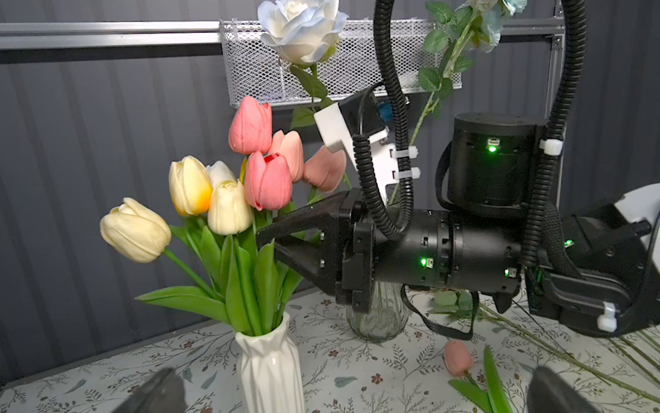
Operator: Tell me the distance from the viewpoint to the lone pink tulip at (458, 356). Give it in inches.
Robot: ~18.7 inches
Operator: Tell me the distance from the viewpoint to the surface at (121, 54). Give it in inches.
Robot: ~20.7 inches
Operator: Tell me the distance from the viewpoint to the surface at (613, 95). Give it in inches.
Robot: ~28.5 inches
Operator: Tell me the distance from the viewpoint to the surface at (506, 195). Give it in inches.
Robot: ~8.8 inches
Operator: Tell me the distance from the viewpoint to the surface at (166, 32). Give it in inches.
Robot: ~20.5 inches
Operator: Tell me the distance from the viewpoint to the surface at (496, 217). Give it in inches.
Robot: ~9.3 inches
Operator: Which is at a greater distance from the camera, the surface at (460, 101) or the surface at (637, 278)?
Robot: the surface at (460, 101)
Operator: I want to know how far the lone pink tulip at (458, 356) is from the surface at (121, 54). Give it in inches.
Robot: ~24.6 inches
